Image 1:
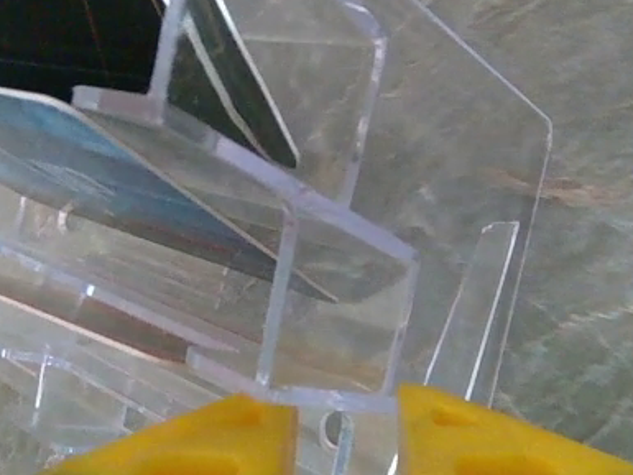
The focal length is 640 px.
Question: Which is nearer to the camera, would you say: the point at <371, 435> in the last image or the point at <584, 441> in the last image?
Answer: the point at <584, 441> in the last image

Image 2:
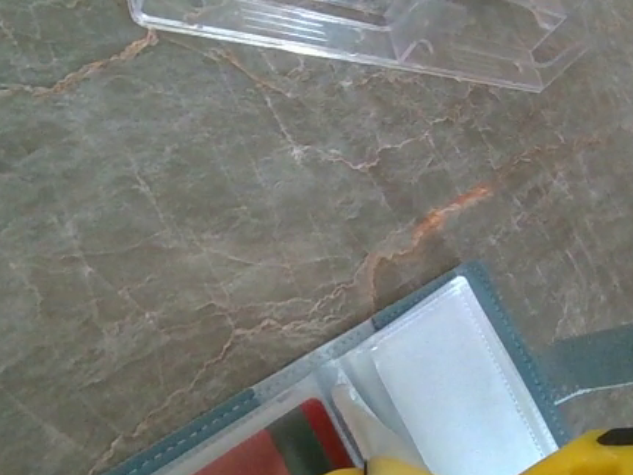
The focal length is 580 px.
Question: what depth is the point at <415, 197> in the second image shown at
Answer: 20.6 cm

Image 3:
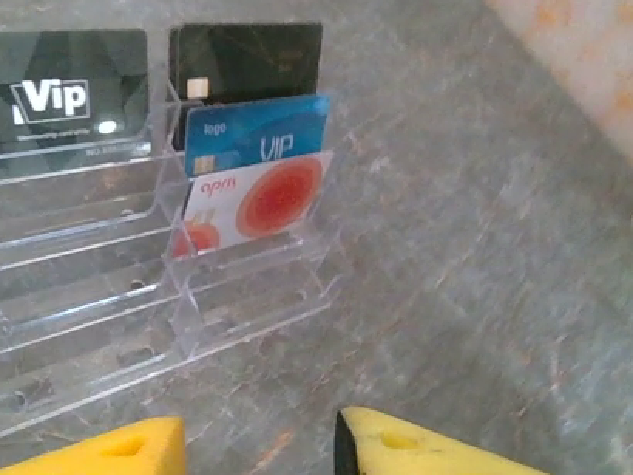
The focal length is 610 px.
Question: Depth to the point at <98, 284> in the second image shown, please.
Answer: 13.8 cm

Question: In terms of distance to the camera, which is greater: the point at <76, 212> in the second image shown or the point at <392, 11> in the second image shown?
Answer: the point at <392, 11> in the second image shown

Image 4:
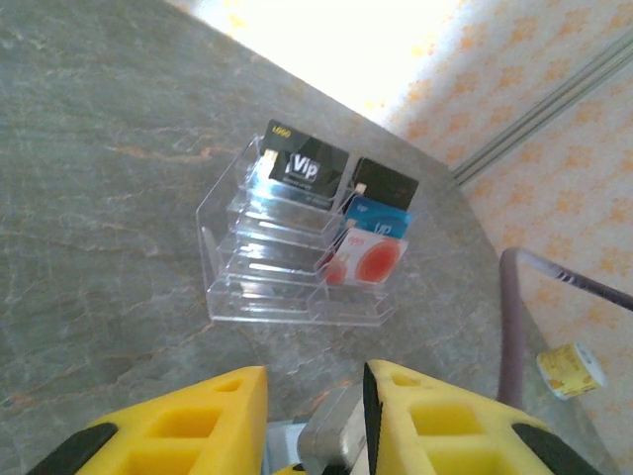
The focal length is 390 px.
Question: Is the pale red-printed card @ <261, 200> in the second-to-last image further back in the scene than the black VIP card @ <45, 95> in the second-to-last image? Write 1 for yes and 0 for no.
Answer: 1

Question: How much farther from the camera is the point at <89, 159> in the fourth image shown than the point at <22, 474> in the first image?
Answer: 8.7 cm

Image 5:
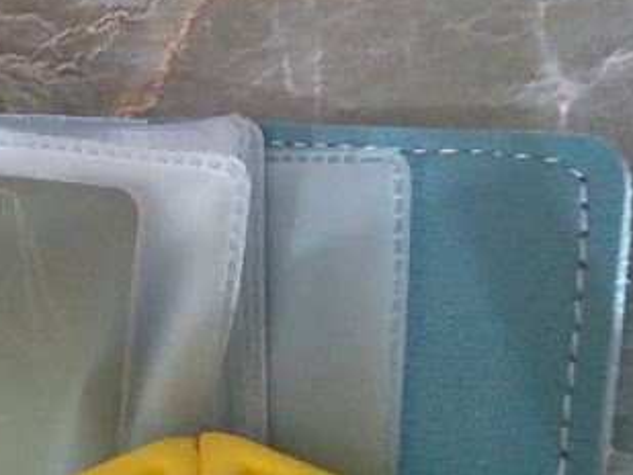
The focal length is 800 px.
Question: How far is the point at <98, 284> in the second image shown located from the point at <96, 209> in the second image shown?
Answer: 1.9 cm

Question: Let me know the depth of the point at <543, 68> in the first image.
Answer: 12.9 cm

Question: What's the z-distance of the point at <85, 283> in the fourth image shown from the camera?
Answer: 24.7 cm

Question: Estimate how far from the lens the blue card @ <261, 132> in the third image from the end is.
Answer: 28.9 cm

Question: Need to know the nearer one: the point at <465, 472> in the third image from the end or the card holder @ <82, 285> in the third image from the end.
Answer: the point at <465, 472> in the third image from the end

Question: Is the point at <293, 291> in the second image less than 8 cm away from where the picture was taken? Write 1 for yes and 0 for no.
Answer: 0

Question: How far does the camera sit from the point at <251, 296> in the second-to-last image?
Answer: 32.4 cm

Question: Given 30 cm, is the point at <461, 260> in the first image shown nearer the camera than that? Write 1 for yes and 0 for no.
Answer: 1

